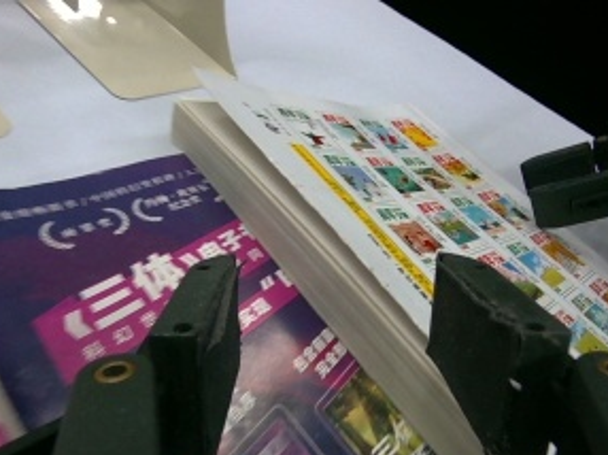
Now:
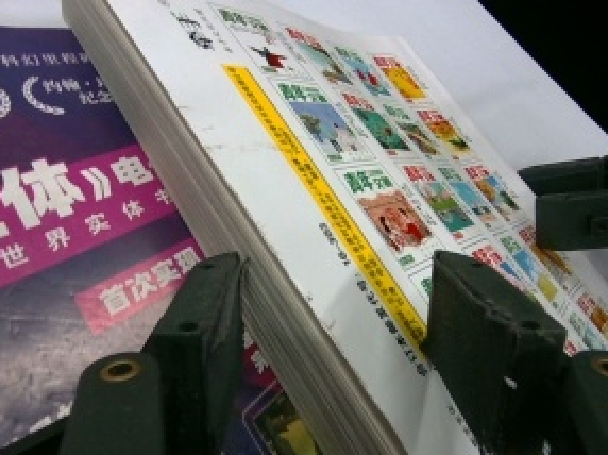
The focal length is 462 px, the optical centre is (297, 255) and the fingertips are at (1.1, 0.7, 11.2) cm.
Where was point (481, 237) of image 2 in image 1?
[486, 246]
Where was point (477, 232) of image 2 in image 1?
[482, 244]
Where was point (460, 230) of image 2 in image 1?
[467, 243]
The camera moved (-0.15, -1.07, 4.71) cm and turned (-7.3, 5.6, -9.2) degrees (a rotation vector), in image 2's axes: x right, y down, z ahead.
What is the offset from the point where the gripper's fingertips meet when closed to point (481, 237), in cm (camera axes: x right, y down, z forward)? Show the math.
Match in image 1: (486, 246)
Lens distortion: small
Corrected for the turn = (486, 246) rotated by (7.3, -5.6, 9.2) degrees = (440, 214)
Disparity in x = 440 - 481 = -41 px
Pixels from centre = 440 - 297 = 143 px
Depth = (focal length * move right - pixels from centre * move ahead) / disparity = (462 * (-0.15) - 143 * 4.71) / (-41) = (-69.3 - 673.53) / (-41) = -742.83 / (-41) = 18.1 cm
Right of the camera = (x - centre x) * depth / focal length = (481 - 297) * 18.1 / 462 = 7.2 cm
Down from the camera = (y - centre y) * depth / focal length = (237 - 255) * 18.1 / 462 = -0.7 cm
Offset = (right, down, depth) - fingertips = (7.2, -0.7, 18.1) - (1.1, 0.7, 11.2) = (6.1, -1.4, 6.9) cm
Between the fingers? no
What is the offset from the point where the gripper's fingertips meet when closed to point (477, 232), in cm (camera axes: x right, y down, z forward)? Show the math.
Match in image 1: (482, 244)
Lens distortion: small
Corrected for the turn = (482, 244) rotated by (7.3, -5.6, 9.2) degrees = (437, 212)
Disparity in x = 437 - 477 = -40 px
Pixels from centre = 437 - 297 = 140 px
Depth = (focal length * move right - pixels from centre * move ahead) / disparity = (462 * (-0.15) - 140 * 4.71) / (-40) = (-69.3 - 659.4) / (-40) = -728.7 / (-40) = 18.2 cm
Right of the camera = (x - centre x) * depth / focal length = (477 - 297) * 18.2 / 462 = 7.1 cm
Down from the camera = (y - centre y) * depth / focal length = (232 - 255) * 18.2 / 462 = -0.9 cm
Offset = (right, down, depth) - fingertips = (7.1, -0.9, 18.2) - (1.1, 0.7, 11.2) = (6.0, -1.6, 7.0) cm
Between the fingers? no
